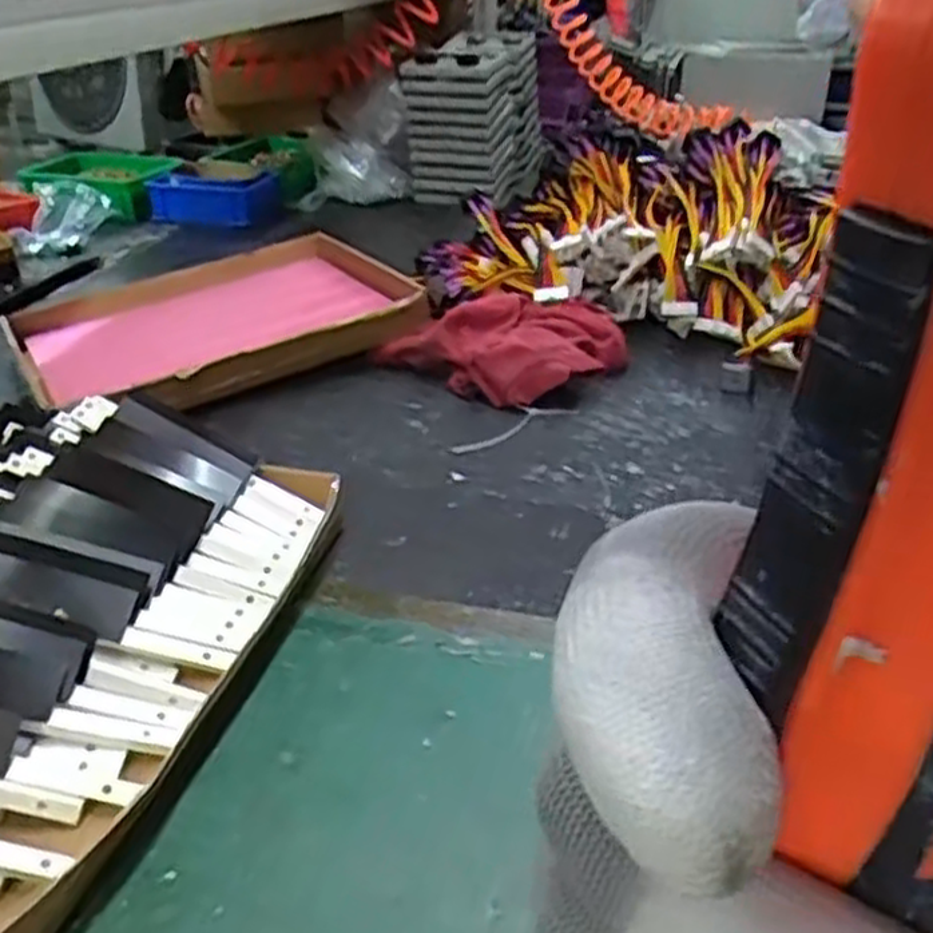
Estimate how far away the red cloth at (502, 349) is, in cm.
103.3
